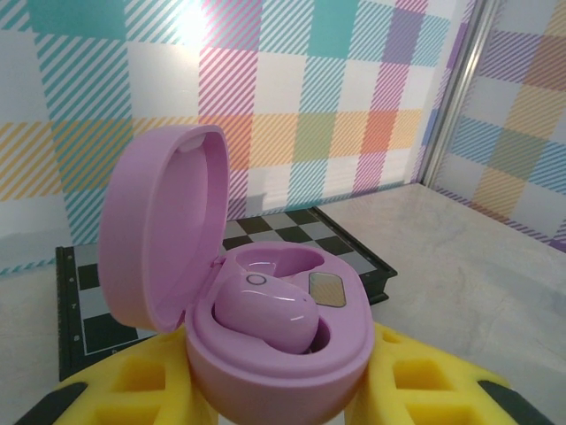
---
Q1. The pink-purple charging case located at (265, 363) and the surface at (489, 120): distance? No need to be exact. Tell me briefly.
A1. Best guess: 0.86 meters.

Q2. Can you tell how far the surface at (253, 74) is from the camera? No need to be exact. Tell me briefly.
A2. Around 0.50 meters.

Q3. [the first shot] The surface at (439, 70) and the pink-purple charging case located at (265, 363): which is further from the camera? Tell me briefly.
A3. It would be the surface at (439, 70).

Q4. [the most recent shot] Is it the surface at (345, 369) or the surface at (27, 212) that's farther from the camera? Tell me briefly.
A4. The surface at (27, 212) is the more distant one.

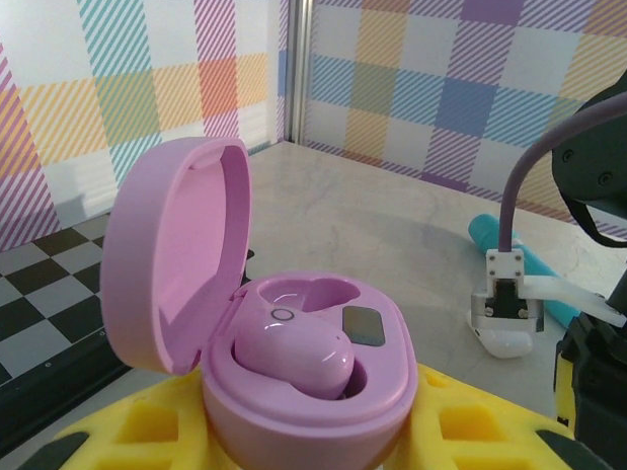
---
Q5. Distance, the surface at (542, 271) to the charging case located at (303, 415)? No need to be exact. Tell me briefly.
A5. That's roughly 0.46 meters.

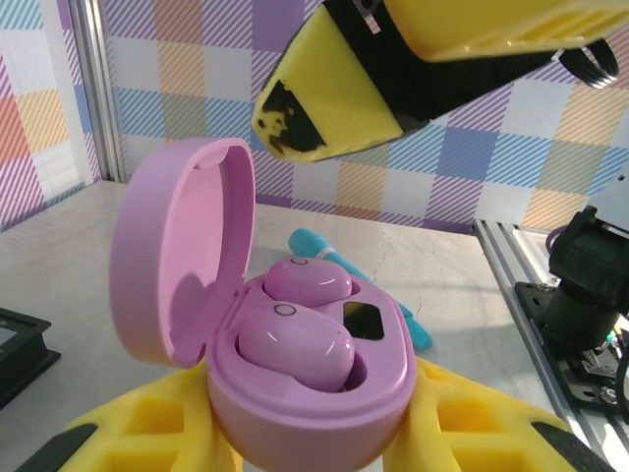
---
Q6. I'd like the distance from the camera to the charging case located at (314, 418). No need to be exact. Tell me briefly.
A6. It's 0.06 meters away.

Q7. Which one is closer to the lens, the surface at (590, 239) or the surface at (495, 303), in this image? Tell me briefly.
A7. The surface at (590, 239) is closer.

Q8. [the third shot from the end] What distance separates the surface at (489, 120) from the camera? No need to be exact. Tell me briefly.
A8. 0.75 meters from the camera.

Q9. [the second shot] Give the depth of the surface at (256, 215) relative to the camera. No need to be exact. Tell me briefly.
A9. It's roughly 0.56 meters from the lens.

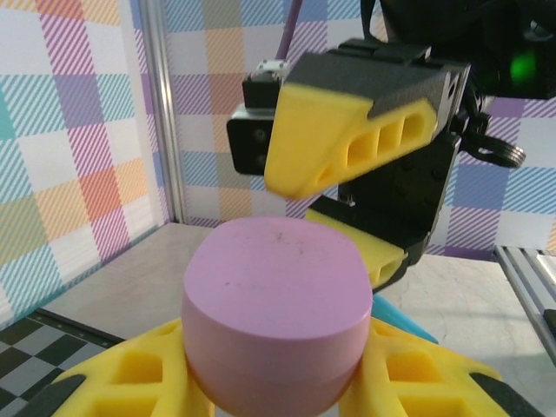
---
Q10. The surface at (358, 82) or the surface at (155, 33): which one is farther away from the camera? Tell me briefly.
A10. The surface at (155, 33) is deeper.

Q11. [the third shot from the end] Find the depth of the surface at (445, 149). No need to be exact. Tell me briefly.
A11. The camera is 0.74 meters from the surface at (445, 149).

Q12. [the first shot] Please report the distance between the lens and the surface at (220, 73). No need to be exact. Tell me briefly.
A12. It's about 0.47 meters away.

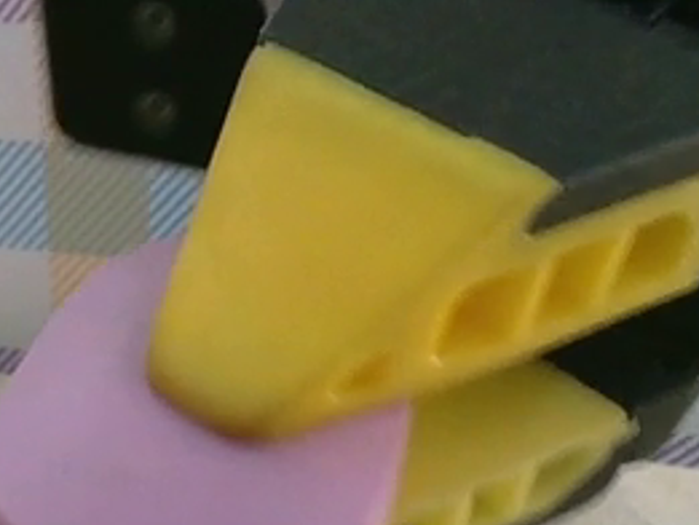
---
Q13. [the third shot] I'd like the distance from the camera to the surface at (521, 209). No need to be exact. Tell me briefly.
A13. About 0.70 meters.

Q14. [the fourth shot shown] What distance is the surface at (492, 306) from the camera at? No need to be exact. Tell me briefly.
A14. It's 0.51 meters away.

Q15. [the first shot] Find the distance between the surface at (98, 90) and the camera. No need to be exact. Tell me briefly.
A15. I'd estimate 0.40 meters.

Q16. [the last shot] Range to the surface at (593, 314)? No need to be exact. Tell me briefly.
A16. Around 0.12 meters.

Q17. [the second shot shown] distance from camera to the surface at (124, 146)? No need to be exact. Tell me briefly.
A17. I'd say 0.54 meters.

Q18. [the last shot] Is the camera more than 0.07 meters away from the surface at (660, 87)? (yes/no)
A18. Yes.

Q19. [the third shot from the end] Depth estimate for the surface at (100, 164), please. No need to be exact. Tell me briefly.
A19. Close to 0.78 meters.

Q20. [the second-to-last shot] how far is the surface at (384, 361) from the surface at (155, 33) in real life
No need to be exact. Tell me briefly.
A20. About 0.83 meters apart.

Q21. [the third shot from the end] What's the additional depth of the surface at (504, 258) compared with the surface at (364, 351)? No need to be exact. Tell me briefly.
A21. 0.53 meters, approximately.

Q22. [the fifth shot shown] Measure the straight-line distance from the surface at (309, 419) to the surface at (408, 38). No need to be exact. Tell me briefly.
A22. That's roughly 0.04 meters.

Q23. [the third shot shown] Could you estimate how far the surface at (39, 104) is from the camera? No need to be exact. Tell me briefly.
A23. Roughly 0.62 meters.

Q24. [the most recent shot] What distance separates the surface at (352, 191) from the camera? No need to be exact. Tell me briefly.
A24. About 0.10 meters from the camera.

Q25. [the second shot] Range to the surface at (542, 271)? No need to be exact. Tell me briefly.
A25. Roughly 0.44 meters.

